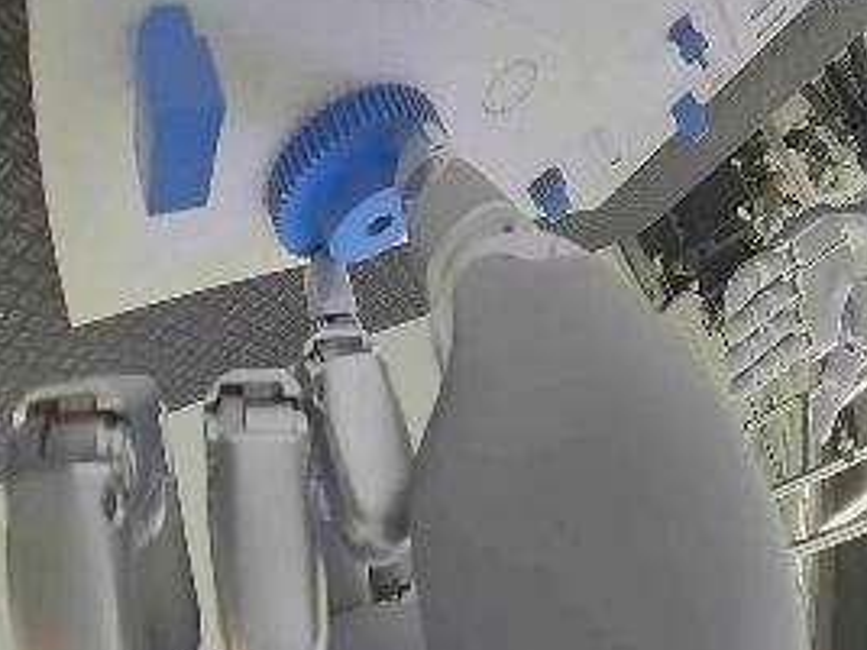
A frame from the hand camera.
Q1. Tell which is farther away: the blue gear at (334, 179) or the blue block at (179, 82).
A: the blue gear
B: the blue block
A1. A

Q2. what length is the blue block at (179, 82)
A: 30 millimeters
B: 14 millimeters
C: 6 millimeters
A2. A

